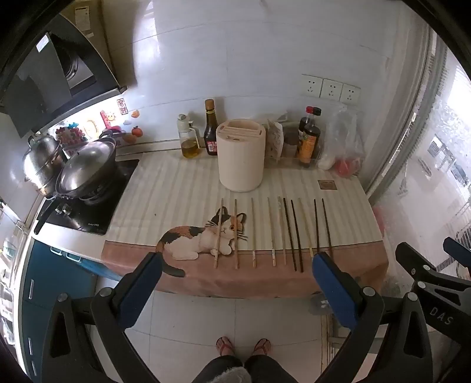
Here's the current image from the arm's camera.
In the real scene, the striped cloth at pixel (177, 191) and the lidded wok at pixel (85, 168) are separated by 16.1 in, point to point.
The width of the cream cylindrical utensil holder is 5.7 in.
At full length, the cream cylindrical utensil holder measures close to 9.7 in.
